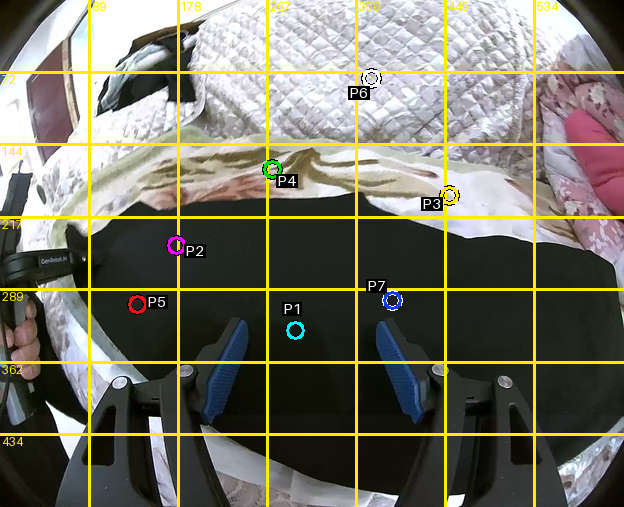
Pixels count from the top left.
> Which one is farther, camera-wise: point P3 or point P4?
point P4
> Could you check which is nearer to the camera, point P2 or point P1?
point P1
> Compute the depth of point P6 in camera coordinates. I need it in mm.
378
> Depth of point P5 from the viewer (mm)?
153
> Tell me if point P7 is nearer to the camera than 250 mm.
yes
